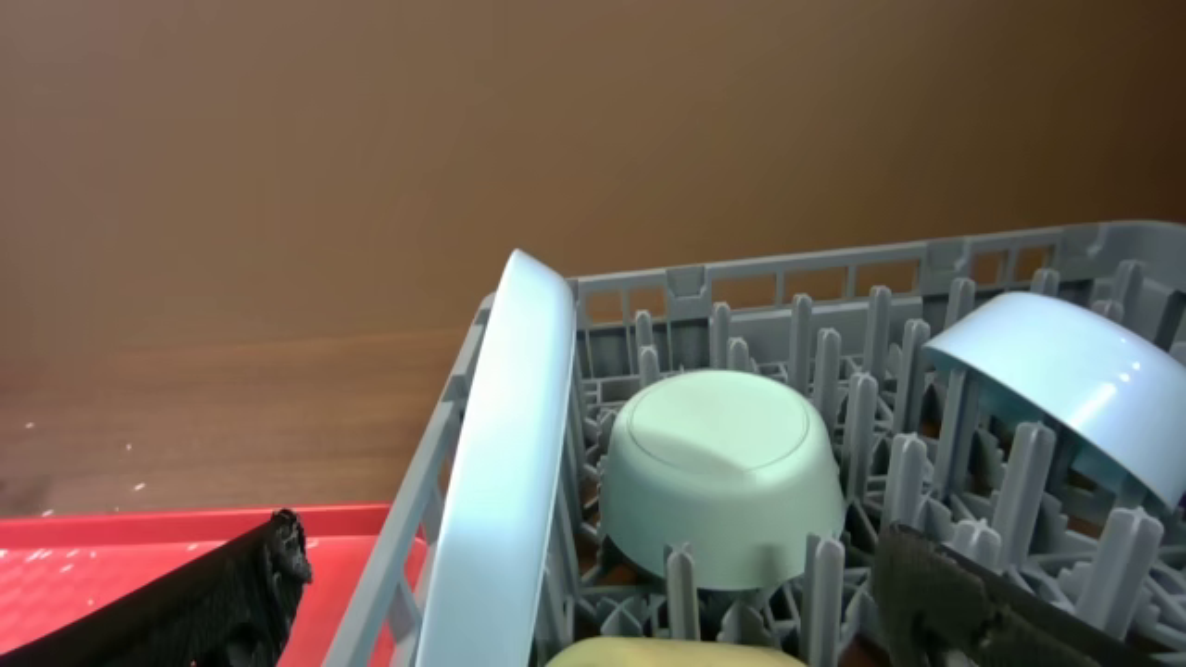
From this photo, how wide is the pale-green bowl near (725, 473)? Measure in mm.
109 millimetres, roughly.
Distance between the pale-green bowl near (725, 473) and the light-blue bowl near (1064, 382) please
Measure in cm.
My estimate is 14.4 centimetres.
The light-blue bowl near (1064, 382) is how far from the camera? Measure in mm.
Estimated at 245 millimetres.
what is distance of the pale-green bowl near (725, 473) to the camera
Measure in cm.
That's 24.7 centimetres.
